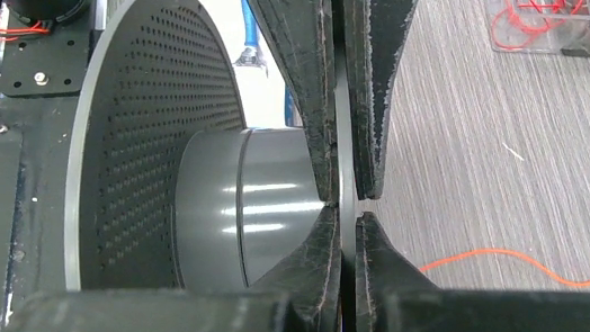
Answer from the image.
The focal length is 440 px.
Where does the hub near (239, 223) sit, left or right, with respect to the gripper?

The hub near (239, 223)? left.

